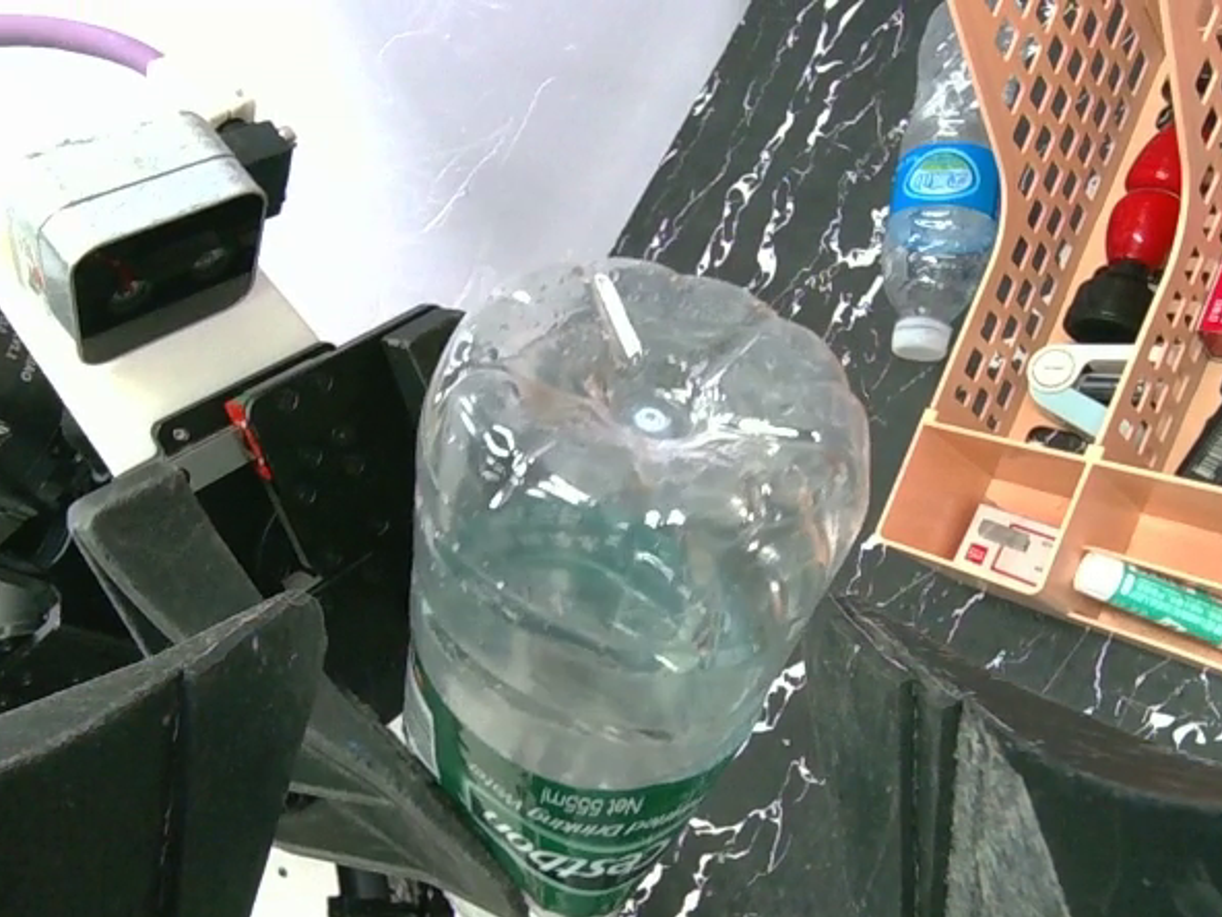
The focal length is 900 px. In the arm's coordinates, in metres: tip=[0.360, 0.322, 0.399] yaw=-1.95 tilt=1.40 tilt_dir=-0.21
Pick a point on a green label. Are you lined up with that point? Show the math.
Green label: at (1177, 608)
Going straight down, the gripper lands at: (560, 607)
Gap right in the image ~ 0.030 m
Gap up in the image ~ 0.070 m
Image right, in the arm's axes = (cos(yaw), sin(yaw)) = (cos(-1.95), sin(-1.95)) = (-0.370, -0.929)
Image up, in the arm's axes = (-sin(yaw), cos(yaw)) = (0.929, -0.370)
Move = gap right * image right + gap up * image up = 0.030 * (-0.370, -0.929) + 0.070 * (0.929, -0.370) = (0.054, -0.054) m
Target = tip + move = (0.360, 0.322) + (0.054, -0.054) = (0.414, 0.268) m
Distance to move = sqrt(0.054**2 + (-0.054)**2) = 0.076 m
Lined up (within 0.02 m)? 0.076 >= 0.02, so no
